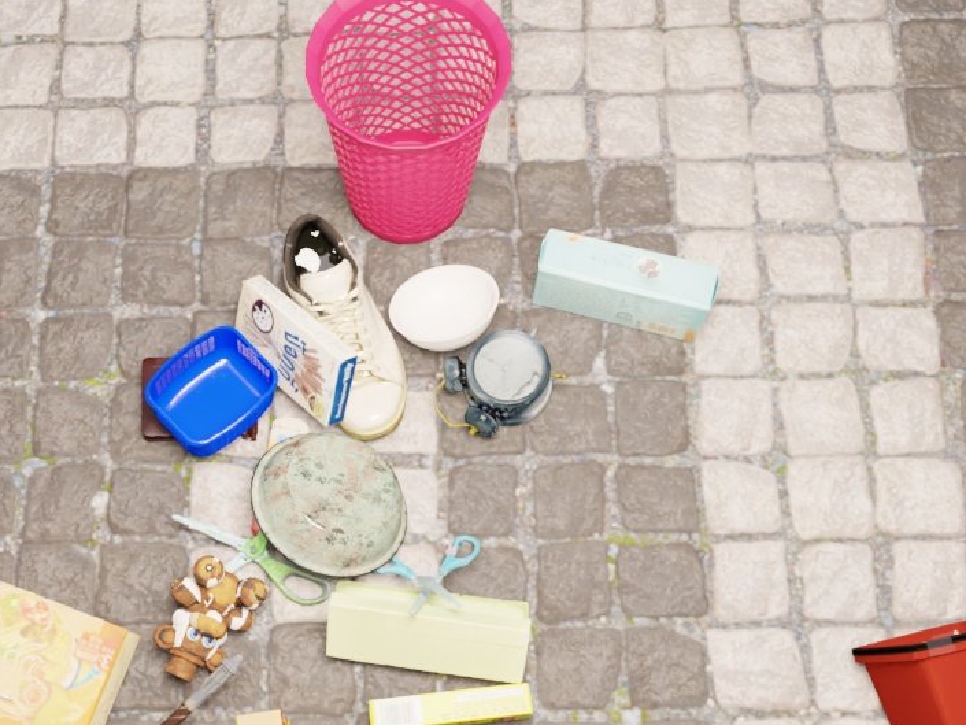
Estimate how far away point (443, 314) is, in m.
1.24
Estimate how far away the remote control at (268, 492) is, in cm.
123.7
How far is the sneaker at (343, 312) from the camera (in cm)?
123.9
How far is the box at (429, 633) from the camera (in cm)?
116.8
